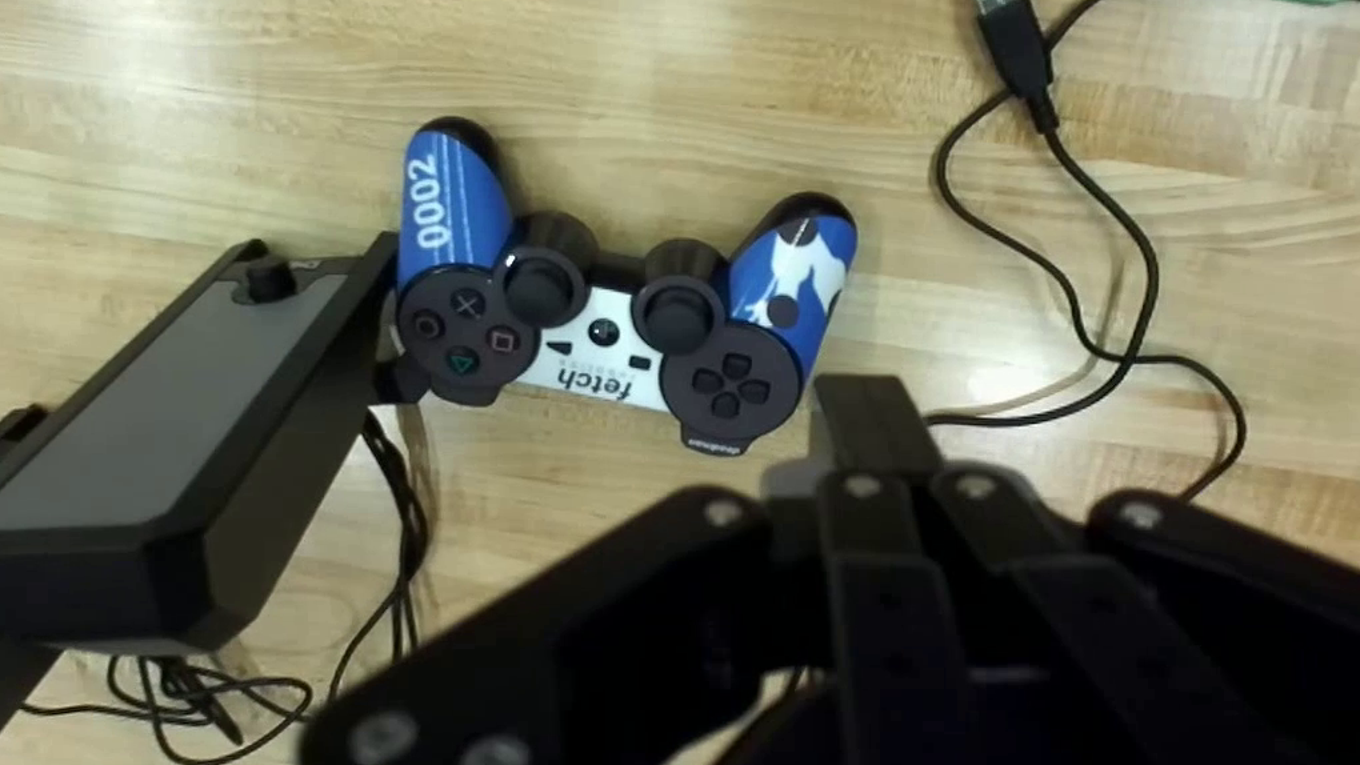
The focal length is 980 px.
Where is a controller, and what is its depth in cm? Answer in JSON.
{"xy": [679, 332], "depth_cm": 30.3}
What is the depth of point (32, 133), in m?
0.348
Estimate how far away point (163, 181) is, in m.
0.353
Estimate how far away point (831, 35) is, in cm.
32.2
